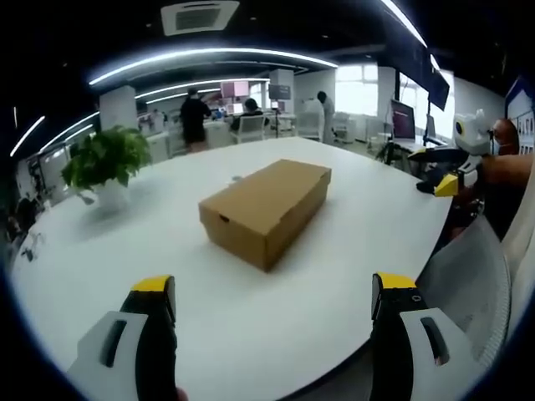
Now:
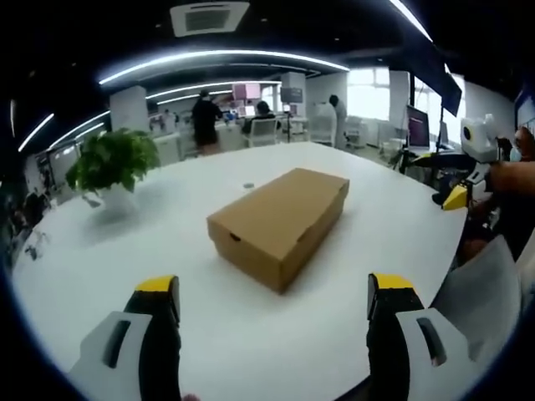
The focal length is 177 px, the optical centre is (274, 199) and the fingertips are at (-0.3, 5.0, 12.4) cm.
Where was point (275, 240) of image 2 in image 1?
[260, 219]
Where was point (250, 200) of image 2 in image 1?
[237, 187]
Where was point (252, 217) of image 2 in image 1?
[239, 201]
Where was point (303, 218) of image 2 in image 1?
[286, 200]
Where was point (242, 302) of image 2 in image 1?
[231, 281]
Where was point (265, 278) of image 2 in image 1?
[251, 257]
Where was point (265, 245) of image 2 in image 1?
[251, 223]
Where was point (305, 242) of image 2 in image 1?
[288, 222]
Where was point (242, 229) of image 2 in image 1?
[230, 211]
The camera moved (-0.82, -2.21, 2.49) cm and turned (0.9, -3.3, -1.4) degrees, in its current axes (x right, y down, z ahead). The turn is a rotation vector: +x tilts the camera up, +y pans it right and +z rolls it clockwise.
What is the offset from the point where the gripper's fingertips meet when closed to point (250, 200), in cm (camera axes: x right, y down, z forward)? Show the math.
Match in image 1: (237, 187)
Lens distortion: small
With the camera's turn undone = (237, 187) rotated by (-0.9, 3.3, 1.4) degrees = (248, 189)
Parallax in y = 189 - 200 = -11 px
Pixels from centre = 189 - 199 = -10 px
Depth = (focal length · move down - pixels from centre · move ahead) / parallax = (177 · (-2.21) - (-10) · 2.49) / (-11) = (-391.17 - (-24.9)) / (-11) = -366.27 / (-11) = 33.3 cm
Right of the camera = (x - centre x) · depth / focal length = (250 - 274) · 33.3 / 177 = -4.5 cm
Down from the camera = (y - centre y) · depth / focal length = (200 - 199) · 33.3 / 177 = 0.2 cm
Offset = (right, down, depth) - fingertips = (-4.5, 0.2, 33.3) - (-0.3, 5.0, 12.4) = (-4.2, -4.8, 20.9) cm
Between the fingers? no
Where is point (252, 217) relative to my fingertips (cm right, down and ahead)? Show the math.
Match in image 1: (239, 201)
Lens distortion: small
With the camera's turn undone = (239, 201) rotated by (-0.9, 3.3, 1.4) degrees = (249, 203)
Parallax in y = 203 - 217 = -14 px
Pixels from centre = 203 - 199 = 4 px
Depth = (focal length · move down - pixels from centre · move ahead) / parallax = (177 · (-2.21) - 4 · 2.49) / (-14) = (-391.17 - 9.96) / (-14) = -401.13 / (-14) = 28.7 cm
Right of the camera = (x - centre x) · depth / focal length = (252 - 274) · 28.7 / 177 = -3.6 cm
Down from the camera = (y - centre y) · depth / focal length = (217 - 199) · 28.7 / 177 = 2.9 cm
Offset = (right, down, depth) - fingertips = (-3.6, 2.9, 28.7) - (-0.3, 5.0, 12.4) = (-3.3, -2.1, 16.3) cm
Between the fingers? no
